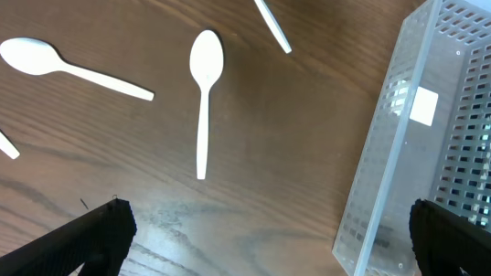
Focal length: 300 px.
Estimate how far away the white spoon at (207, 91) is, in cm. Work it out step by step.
Real span ≈ 15.1 cm
Endpoints: (207, 30), (207, 160)
Apparent span = 160 - 30 = 130 px
Depth = focal length · real span / apparent span = 300 · 15.1 / 130 = 34.8 cm
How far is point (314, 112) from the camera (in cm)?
36.5
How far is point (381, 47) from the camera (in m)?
0.390
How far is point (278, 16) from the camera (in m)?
0.371
